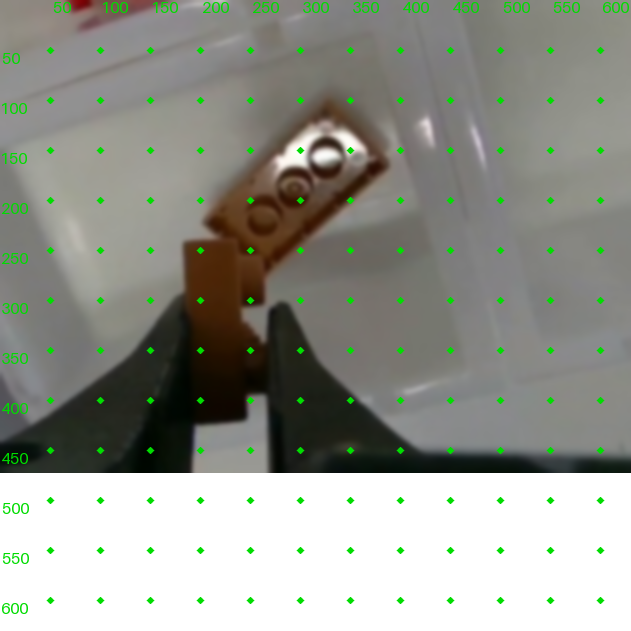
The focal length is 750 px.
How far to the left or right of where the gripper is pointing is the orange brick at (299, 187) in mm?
17 mm to the right

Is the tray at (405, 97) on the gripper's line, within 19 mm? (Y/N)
N

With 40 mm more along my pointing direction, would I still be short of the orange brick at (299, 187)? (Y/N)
Y

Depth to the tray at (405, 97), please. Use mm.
185 mm

